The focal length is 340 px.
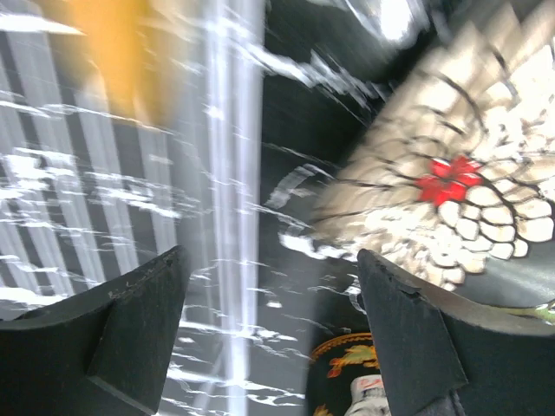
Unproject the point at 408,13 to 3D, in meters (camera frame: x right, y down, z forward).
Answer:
(0.058, -0.089, 0.150)

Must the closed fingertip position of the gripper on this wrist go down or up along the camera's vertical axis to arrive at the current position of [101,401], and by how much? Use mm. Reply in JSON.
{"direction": "down", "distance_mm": 24}

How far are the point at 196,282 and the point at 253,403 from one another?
5.38 inches

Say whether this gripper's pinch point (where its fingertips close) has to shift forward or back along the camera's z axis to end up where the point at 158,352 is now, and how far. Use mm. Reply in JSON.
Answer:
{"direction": "back", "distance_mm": 39}

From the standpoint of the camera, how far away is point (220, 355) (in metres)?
0.278

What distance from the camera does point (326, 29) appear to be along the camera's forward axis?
0.159 m

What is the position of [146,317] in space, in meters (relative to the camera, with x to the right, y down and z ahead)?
(-0.039, 0.032, 0.100)

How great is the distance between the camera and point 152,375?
10.6 centimetres

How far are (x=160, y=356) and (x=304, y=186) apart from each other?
4.66 inches

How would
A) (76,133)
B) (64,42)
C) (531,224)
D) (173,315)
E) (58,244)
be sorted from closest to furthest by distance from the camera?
(173,315), (531,224), (64,42), (76,133), (58,244)

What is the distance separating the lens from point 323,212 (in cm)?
19.5

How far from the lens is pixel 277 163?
19.3 cm

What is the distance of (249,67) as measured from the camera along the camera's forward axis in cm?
17.3

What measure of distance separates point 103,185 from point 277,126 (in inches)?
4.95

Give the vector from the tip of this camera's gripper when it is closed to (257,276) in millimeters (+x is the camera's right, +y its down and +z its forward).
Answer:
(-13, 26, 84)

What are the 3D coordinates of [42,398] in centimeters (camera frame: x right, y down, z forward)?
(-4.2, 3.4, 6.0)

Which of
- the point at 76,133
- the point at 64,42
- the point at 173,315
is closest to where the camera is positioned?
the point at 173,315

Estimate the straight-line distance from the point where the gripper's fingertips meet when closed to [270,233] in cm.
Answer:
6.7

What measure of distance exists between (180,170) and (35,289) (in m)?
0.190

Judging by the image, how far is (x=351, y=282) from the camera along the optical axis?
0.221m

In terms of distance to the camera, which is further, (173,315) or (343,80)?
(343,80)

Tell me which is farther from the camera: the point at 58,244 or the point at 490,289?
the point at 58,244

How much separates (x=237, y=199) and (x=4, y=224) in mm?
192

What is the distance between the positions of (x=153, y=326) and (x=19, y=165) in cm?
19.7

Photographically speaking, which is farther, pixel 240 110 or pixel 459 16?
pixel 240 110

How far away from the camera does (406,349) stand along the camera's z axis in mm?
96

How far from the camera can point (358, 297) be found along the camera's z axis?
225 mm
